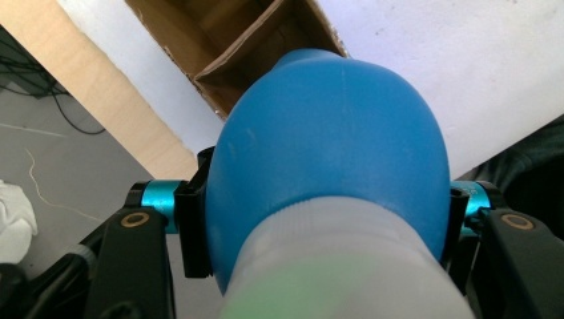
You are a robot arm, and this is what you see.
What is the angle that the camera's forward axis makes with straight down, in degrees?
20 deg

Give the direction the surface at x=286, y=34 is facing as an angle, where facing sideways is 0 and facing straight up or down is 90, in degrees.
86 deg

